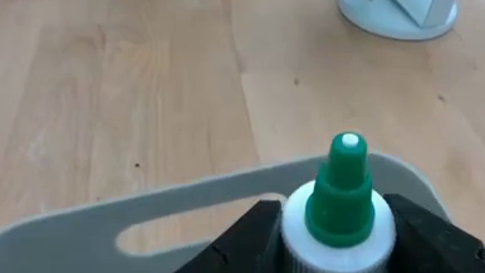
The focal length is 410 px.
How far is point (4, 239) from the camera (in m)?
0.10
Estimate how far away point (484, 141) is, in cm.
25.8
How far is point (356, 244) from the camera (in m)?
0.09
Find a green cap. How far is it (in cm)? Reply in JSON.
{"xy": [339, 214], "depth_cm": 8.3}
